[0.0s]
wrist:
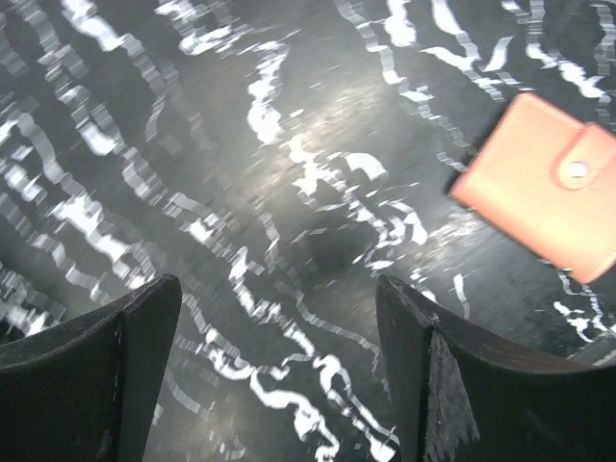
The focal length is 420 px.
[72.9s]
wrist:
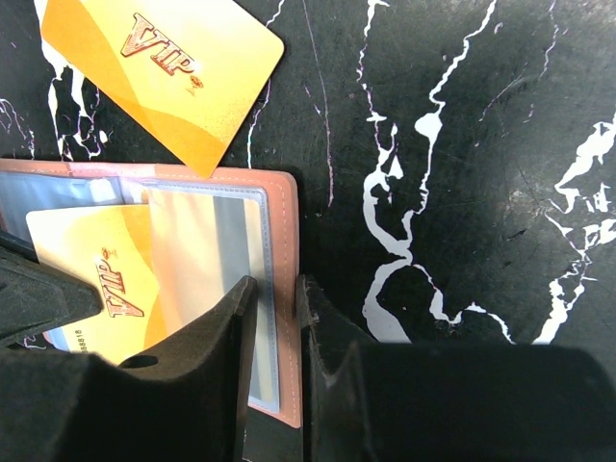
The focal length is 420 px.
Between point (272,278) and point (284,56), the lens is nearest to point (284,56).
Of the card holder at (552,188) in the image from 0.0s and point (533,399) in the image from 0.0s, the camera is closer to point (533,399) in the image from 0.0s.
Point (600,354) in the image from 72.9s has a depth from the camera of twelve centimetres.
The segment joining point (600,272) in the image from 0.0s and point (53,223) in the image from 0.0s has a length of thirty-nine centimetres.
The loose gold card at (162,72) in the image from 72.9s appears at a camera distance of fourteen centimetres.
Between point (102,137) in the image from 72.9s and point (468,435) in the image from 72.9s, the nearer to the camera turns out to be point (468,435) in the image from 72.9s.
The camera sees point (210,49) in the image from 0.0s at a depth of twenty-nine centimetres.
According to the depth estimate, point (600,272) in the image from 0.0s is twenty-seven centimetres from the camera.
